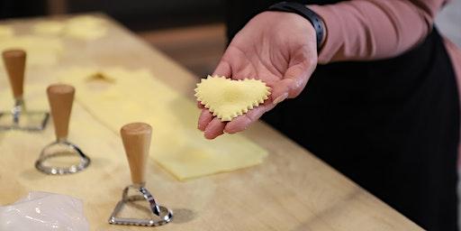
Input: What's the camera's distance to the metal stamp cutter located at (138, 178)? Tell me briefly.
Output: Estimated at 1.16 meters.
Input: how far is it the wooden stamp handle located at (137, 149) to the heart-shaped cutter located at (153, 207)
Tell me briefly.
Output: About 0.06 meters.
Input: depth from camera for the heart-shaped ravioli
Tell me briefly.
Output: It's about 1.19 meters away.
